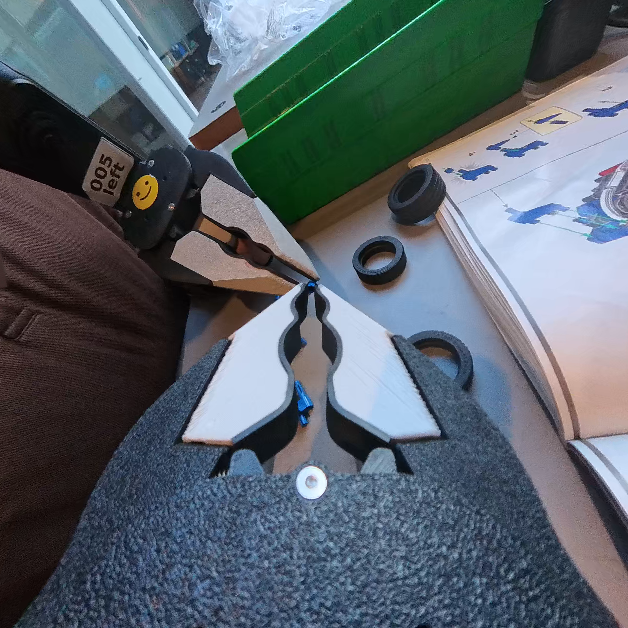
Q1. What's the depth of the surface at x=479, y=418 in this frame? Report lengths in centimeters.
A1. 6.8 centimeters

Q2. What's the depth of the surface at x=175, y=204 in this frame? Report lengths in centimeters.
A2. 17.9 centimeters

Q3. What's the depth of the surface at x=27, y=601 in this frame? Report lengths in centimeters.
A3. 15.8 centimeters

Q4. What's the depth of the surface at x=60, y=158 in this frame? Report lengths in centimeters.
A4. 14.5 centimeters

